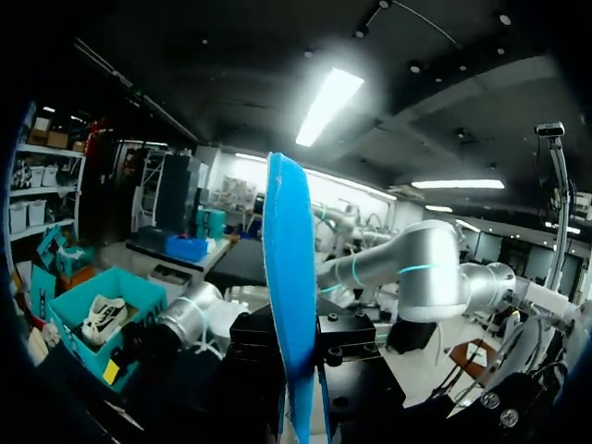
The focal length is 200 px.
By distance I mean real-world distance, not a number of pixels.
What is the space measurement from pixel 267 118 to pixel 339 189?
8.053ft

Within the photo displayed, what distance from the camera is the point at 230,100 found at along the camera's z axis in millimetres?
2997

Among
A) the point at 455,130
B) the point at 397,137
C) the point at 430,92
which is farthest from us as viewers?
the point at 397,137

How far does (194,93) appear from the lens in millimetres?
2769

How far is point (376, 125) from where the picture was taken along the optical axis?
245.1 cm

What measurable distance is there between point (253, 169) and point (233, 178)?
566mm

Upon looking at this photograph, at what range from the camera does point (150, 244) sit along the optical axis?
1269mm

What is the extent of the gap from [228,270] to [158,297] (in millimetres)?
835

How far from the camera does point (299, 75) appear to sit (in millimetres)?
2060

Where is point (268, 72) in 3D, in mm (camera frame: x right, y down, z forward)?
(-454, -2167, 2085)

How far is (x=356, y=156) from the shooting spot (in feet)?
14.63

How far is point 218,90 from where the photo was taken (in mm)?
2668

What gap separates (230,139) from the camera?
4452 mm

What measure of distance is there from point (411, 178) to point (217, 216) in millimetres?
4668

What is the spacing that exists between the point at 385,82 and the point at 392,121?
21.50 inches

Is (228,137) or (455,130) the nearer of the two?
(455,130)

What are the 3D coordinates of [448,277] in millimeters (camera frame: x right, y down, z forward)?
(240, 83, 245)

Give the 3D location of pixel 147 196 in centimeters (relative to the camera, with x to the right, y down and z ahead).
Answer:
(-321.3, -63.9, 312.9)

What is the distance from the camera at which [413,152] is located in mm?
3166

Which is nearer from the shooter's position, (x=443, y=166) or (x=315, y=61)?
(x=315, y=61)

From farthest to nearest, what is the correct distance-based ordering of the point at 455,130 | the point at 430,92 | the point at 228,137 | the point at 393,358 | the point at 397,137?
the point at 228,137, the point at 397,137, the point at 455,130, the point at 393,358, the point at 430,92

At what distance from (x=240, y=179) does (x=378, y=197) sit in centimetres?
366.0

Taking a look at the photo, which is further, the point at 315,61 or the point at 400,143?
the point at 400,143
